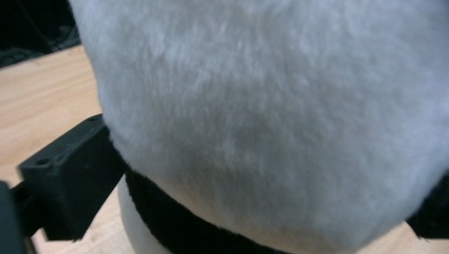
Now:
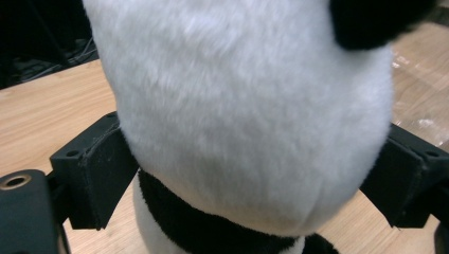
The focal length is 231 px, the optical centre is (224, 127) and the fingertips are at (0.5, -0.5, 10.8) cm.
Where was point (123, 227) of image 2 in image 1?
[108, 229]
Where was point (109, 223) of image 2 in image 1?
[90, 228]
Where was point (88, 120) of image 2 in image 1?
[69, 112]
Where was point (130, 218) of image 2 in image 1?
[116, 220]
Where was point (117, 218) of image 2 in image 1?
[100, 220]
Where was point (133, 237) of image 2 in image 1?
[120, 241]
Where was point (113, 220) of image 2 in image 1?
[97, 222]
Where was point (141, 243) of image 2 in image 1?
[129, 248]
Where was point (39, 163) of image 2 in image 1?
[13, 160]
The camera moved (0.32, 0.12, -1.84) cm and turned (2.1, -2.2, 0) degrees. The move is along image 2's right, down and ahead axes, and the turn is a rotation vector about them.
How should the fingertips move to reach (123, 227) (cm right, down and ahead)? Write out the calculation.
Same point in image 1: (108, 229)
Lens distortion: small, but the point shifts too little to triangulate reliably
Depth ≈ 20.5 cm
Right of the camera ≈ -9.1 cm
Down from the camera ≈ 9.0 cm
From the fingertips = (right, down, depth) − fingertips = (-9.1, 9.0, 20.5) − (0.5, -0.5, 10.8) = (-9.6, 9.5, 9.7) cm
Would closing now pinch that exact spot? no
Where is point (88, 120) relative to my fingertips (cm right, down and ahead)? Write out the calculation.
Same point in image 1: (69, 112)
Lens distortion: small
With the camera's turn undone = (69, 112) rotated by (-2.1, 2.2, 0) degrees = (82, 121)
Parallax in x = 82 − 88 = -6 px, too small to triangulate
Depth ≈ 30.1 cm
Right of the camera ≈ -17.9 cm
Down from the camera ≈ -0.9 cm
From the fingertips = (right, down, depth) − fingertips = (-17.9, -0.9, 30.1) − (0.5, -0.5, 10.8) = (-18.4, -0.4, 19.3) cm
Would closing now pinch that exact spot? no
